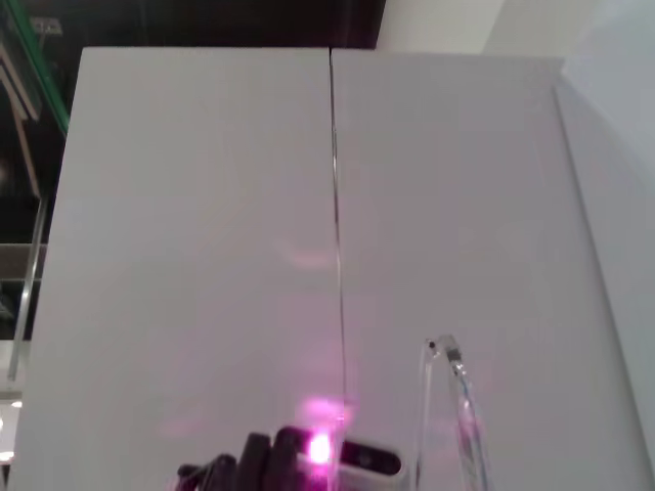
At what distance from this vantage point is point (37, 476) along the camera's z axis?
2.318 ft

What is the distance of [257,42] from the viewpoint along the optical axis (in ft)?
10.080

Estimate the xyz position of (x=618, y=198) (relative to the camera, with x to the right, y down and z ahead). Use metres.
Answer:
(0.366, -0.062, 0.805)

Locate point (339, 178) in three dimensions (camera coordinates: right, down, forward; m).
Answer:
(0.007, -0.098, 0.884)

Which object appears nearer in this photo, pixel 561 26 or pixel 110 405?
pixel 110 405

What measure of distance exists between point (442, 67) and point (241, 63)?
306mm

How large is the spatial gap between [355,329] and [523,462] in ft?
0.859

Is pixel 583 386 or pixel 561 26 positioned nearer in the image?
pixel 583 386

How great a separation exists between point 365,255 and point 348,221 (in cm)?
5.4

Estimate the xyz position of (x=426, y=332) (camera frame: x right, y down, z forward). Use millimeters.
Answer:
(122, 115, 823)

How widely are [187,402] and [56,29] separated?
2.773 m

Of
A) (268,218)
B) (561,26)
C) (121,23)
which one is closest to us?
(268,218)

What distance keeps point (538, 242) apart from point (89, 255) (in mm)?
613

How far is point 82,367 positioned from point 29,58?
2.831 metres

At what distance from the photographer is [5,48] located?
9.856 feet

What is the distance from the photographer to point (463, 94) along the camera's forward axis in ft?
3.082

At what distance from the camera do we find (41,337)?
2.546 feet

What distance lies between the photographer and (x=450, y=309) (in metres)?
0.836

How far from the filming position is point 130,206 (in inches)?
33.63

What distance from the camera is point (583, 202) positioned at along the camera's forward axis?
88.6 cm

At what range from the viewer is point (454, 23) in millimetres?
1644

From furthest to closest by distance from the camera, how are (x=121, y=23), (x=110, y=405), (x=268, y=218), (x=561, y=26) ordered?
(x=121, y=23) > (x=561, y=26) > (x=268, y=218) > (x=110, y=405)

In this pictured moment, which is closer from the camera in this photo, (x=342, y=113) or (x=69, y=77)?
(x=342, y=113)
